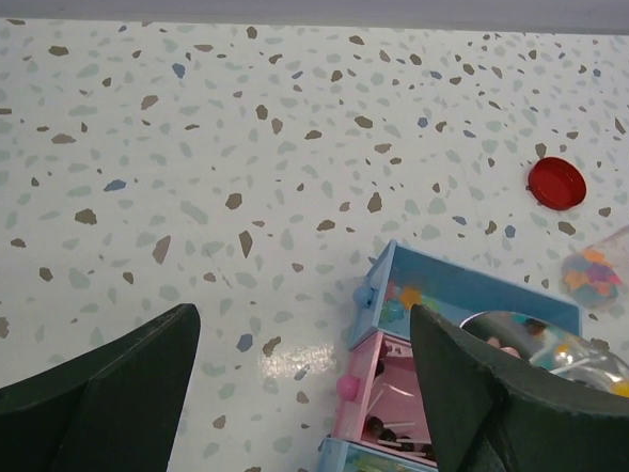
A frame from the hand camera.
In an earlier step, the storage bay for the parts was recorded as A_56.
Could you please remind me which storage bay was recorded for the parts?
The storage bay recorded for the parts was A_56.
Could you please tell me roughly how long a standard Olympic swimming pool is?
50 metres
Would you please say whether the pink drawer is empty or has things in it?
The pink drawer has some small items in it.
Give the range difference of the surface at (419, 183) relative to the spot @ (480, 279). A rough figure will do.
108 mm
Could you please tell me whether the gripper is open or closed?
The gripper is open.
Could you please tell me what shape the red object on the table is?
Round, like a disc
